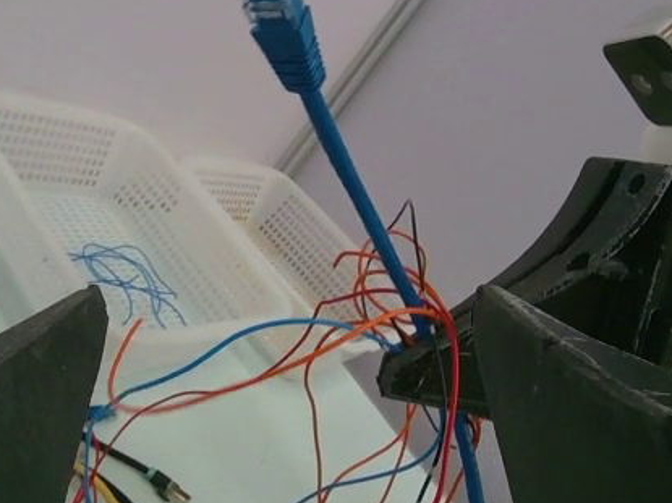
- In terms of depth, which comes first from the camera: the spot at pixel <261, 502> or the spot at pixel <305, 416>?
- The spot at pixel <261, 502>
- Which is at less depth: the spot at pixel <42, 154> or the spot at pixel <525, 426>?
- The spot at pixel <525, 426>
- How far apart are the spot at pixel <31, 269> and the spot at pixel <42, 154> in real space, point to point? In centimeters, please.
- 22 cm
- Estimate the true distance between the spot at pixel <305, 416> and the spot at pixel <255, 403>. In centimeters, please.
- 7 cm
